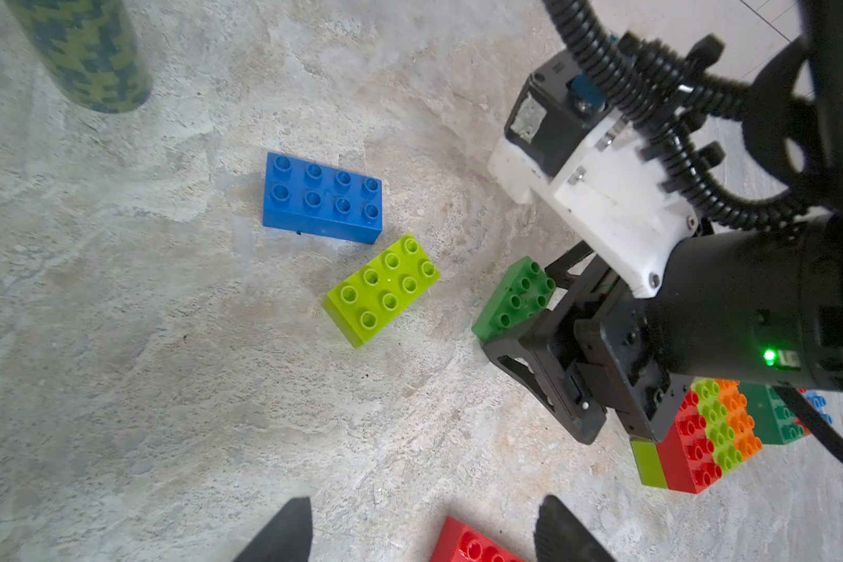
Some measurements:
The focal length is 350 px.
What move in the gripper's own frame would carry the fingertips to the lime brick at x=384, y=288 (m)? left: 0.022 m, up: 0.012 m, forward: 0.112 m
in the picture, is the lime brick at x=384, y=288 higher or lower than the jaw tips higher
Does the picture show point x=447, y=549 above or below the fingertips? below
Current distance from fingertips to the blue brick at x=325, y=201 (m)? about 0.150 m
